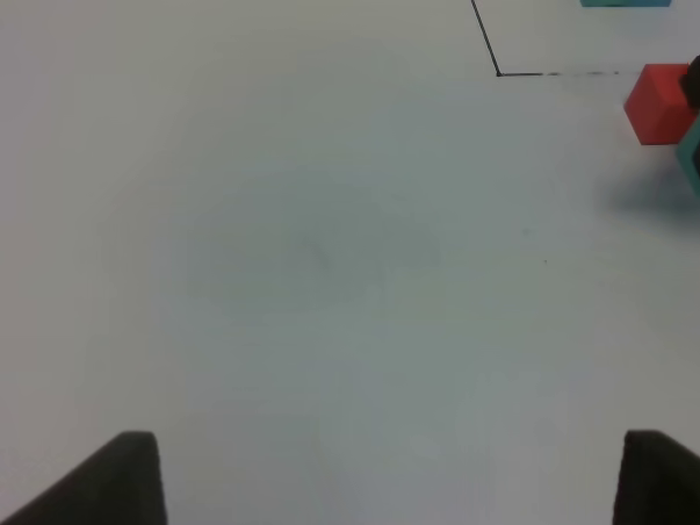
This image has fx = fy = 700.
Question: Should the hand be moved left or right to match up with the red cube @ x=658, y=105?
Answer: right

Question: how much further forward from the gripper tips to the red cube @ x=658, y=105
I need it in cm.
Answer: 38.6 centimetres

